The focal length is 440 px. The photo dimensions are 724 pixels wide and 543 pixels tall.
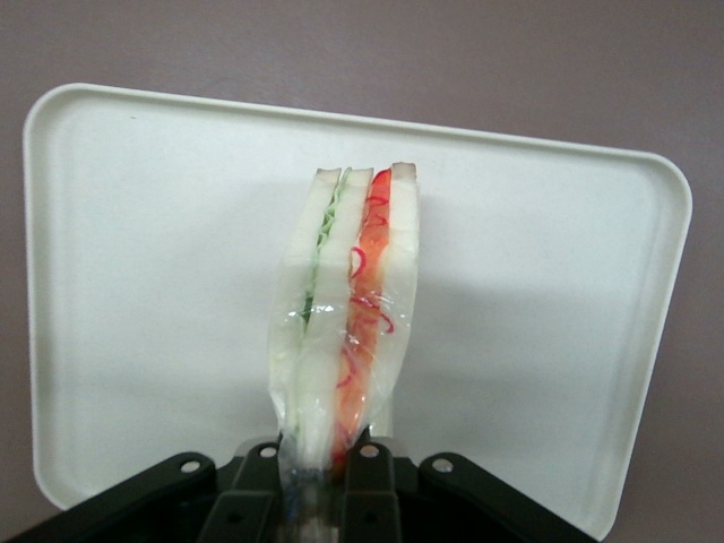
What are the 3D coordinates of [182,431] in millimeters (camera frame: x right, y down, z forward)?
(-119, 101, 285)

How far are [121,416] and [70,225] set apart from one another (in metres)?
0.12

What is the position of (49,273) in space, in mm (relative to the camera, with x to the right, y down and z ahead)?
(-191, -3, 263)

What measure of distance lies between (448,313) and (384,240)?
0.354 ft

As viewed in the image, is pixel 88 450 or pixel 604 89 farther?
pixel 88 450

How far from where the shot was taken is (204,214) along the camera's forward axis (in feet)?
0.85

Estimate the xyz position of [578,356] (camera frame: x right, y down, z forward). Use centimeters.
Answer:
(13.7, 5.1, 28.0)

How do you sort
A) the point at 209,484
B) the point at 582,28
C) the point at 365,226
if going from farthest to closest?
the point at 582,28 → the point at 365,226 → the point at 209,484

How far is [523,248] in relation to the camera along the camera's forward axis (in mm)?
267

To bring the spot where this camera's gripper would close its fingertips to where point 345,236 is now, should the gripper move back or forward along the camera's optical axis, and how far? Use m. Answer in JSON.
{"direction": "forward", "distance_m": 0.020}

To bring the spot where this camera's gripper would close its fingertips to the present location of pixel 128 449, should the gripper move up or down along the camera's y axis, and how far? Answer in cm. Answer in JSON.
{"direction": "down", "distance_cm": 6.1}

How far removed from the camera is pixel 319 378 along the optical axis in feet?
0.48

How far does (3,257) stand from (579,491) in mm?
400

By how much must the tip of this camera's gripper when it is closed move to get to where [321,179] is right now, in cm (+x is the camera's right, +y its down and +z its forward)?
(-0.9, -9.9, 4.7)

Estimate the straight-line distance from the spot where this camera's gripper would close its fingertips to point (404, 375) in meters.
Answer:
0.12

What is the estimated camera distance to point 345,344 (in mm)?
153

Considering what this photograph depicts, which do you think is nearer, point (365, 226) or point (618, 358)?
point (365, 226)

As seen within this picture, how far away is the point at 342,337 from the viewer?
15.5cm

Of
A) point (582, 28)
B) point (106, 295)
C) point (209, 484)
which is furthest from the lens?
point (106, 295)

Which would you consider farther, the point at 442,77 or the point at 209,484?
the point at 442,77

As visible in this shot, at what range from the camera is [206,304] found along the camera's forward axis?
0.27m

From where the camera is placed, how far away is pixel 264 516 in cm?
8.7

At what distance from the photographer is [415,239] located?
0.600ft

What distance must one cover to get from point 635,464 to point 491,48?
0.28 m

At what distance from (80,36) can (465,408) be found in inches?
12.44

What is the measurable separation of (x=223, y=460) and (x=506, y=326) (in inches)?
8.04

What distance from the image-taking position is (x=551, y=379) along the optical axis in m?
0.28
